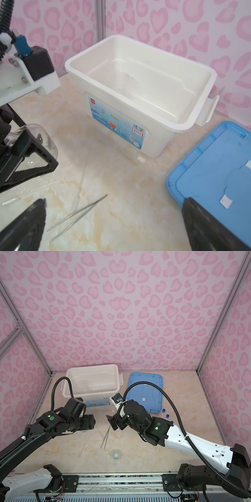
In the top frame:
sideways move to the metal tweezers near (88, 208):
left: 5.5 cm
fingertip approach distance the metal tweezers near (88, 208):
14.7 cm
